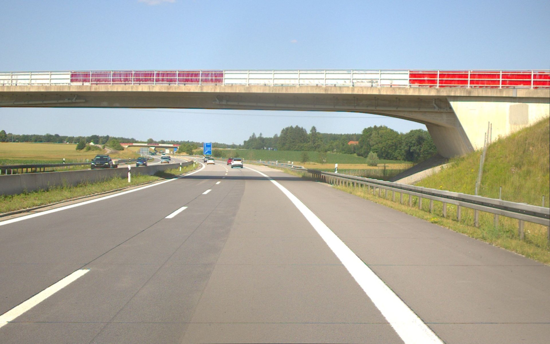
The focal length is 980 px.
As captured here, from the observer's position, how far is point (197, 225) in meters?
22.2

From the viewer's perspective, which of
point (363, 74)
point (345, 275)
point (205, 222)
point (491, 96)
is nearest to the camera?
point (345, 275)

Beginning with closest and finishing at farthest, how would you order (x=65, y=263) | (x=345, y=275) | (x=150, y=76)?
(x=345, y=275) < (x=65, y=263) < (x=150, y=76)

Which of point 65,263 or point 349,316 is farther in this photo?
point 65,263

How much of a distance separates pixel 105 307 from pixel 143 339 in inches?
77.9

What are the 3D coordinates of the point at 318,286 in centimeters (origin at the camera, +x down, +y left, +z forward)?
(141, -55, 1181)

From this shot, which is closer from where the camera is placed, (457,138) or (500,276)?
(500,276)

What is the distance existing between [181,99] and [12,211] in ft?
149

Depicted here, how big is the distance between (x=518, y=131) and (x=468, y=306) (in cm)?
4833

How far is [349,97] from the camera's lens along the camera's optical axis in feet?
213

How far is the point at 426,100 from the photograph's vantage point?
61.9 metres

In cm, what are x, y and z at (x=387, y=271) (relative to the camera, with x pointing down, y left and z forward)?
(139, -155, 1326)

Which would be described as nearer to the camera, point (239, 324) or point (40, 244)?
point (239, 324)

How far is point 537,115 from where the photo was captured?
56.3m

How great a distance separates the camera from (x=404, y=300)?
1059 cm

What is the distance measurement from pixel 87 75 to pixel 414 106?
26.3m

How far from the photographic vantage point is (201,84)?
79.6 m

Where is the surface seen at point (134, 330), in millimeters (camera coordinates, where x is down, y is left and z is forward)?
(1431, 1238, 8758)

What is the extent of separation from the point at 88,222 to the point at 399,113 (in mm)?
47155

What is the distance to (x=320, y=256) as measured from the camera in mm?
15394

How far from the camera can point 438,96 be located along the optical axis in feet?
199

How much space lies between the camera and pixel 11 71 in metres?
77.9

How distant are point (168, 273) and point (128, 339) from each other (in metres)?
4.74
